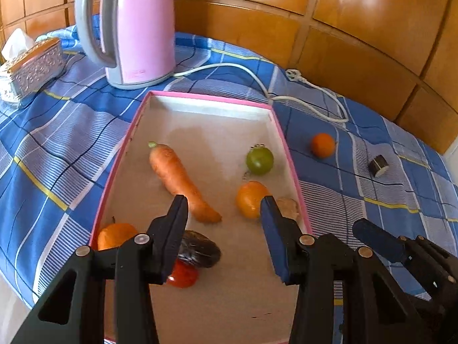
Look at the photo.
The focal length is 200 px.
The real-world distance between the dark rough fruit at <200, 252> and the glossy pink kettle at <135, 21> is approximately 313 mm.
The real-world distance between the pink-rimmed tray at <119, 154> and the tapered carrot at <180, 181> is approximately 71 mm.
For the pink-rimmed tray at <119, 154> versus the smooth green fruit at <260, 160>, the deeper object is the smooth green fruit.
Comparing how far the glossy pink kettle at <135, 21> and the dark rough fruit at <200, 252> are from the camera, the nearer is the dark rough fruit.
